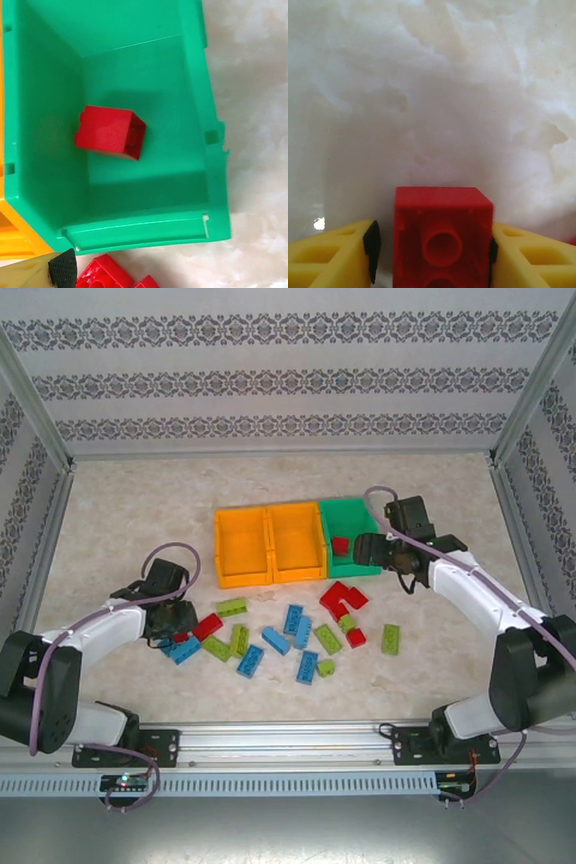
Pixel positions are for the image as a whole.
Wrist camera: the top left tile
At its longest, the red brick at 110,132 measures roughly 49 mm.
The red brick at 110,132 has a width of 33 mm.
